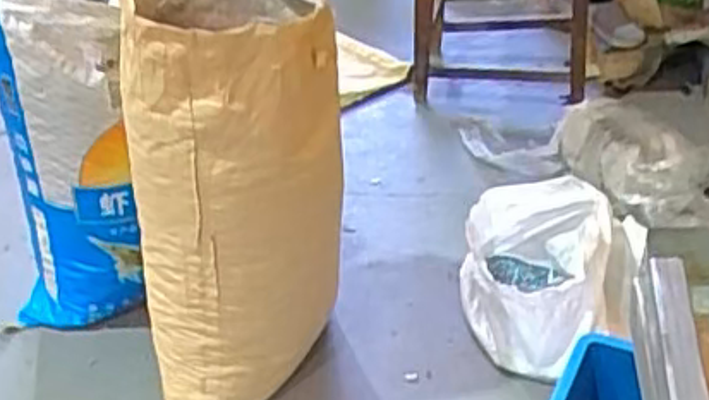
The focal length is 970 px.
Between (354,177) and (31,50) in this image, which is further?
(354,177)

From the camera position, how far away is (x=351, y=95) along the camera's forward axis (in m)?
2.969

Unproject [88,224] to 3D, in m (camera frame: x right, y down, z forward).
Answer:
(-0.475, 0.043, 1.745)

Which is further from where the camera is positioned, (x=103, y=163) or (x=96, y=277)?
(x=96, y=277)

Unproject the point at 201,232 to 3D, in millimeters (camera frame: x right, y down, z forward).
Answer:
(-231, 50, 1477)

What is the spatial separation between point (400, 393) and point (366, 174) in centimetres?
77.4

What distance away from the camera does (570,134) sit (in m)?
2.435

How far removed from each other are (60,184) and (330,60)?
569mm

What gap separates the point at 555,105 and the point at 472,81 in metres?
0.257

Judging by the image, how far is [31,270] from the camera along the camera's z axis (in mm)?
2049

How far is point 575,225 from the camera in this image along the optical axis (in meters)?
1.911

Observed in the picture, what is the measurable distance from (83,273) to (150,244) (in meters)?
0.330

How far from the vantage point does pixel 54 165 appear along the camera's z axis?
1.680 meters

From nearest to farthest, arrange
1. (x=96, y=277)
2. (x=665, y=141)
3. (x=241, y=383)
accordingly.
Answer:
1. (x=241, y=383)
2. (x=96, y=277)
3. (x=665, y=141)

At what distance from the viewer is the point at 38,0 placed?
1.507 meters

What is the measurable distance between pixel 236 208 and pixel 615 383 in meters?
0.605

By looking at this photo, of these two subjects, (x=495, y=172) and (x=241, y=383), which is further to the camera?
(x=495, y=172)

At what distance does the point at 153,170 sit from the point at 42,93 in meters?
0.302

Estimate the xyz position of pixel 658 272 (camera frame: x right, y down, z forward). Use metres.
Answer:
(0.178, 0.042, 0.567)

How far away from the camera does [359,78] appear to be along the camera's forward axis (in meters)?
2.938

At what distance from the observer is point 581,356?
1.163m

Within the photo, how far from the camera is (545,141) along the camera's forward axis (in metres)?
2.482

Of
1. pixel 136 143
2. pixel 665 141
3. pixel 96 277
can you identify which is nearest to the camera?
pixel 136 143
